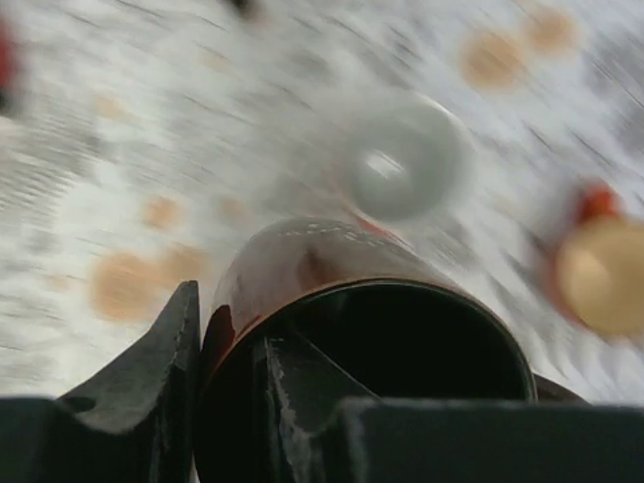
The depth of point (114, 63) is 37.2 cm.
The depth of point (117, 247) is 36.7 cm.
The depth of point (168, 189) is 37.1 cm.
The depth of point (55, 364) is 36.0 cm.
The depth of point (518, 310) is 38.5 cm.
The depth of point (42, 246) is 36.3 cm.
